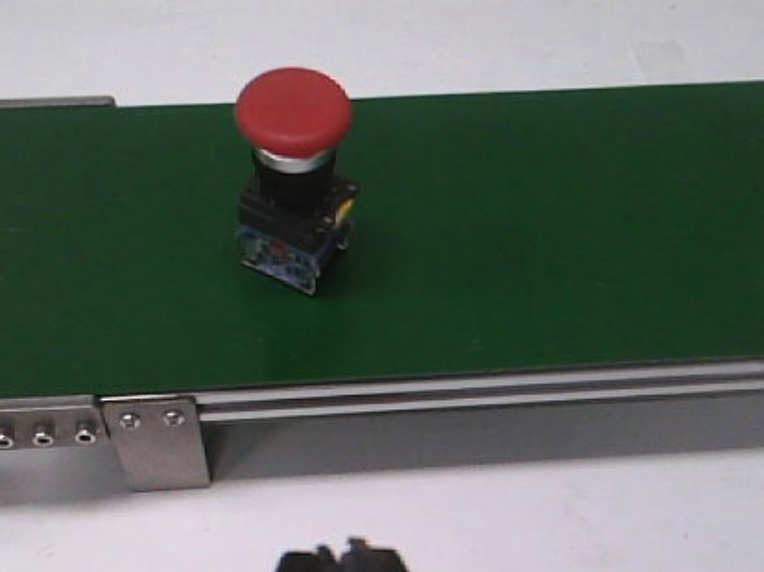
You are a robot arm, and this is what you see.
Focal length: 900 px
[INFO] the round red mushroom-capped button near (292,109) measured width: 37 mm
